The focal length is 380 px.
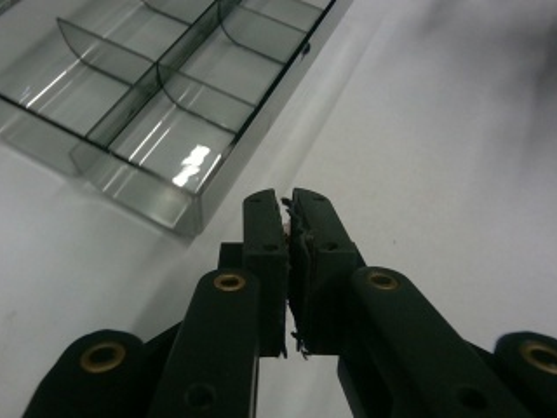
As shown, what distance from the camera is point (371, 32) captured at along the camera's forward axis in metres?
0.24

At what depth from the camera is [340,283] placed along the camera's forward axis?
7.7cm

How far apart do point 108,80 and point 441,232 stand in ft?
0.61

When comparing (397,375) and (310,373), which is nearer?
(397,375)

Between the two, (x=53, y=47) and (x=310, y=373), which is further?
(x=53, y=47)

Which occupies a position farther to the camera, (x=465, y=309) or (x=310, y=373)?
(x=465, y=309)

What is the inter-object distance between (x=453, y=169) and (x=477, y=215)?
0.03 metres

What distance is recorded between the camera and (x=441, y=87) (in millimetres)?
229

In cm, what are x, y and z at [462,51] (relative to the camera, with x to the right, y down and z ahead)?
(11.5, -9.9, 24.6)

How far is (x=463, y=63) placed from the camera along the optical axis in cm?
24.1

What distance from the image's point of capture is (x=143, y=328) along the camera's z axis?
14.5 cm

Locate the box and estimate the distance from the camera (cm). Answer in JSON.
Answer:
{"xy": [140, 187], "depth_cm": 13.9}

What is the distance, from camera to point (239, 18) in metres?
0.23

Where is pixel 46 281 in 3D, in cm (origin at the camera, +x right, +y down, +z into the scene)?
(-9.5, 3.0, 14.7)

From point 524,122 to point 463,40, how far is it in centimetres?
6.8

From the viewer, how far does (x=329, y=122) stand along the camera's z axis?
0.675ft

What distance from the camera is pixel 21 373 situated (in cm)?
13.1
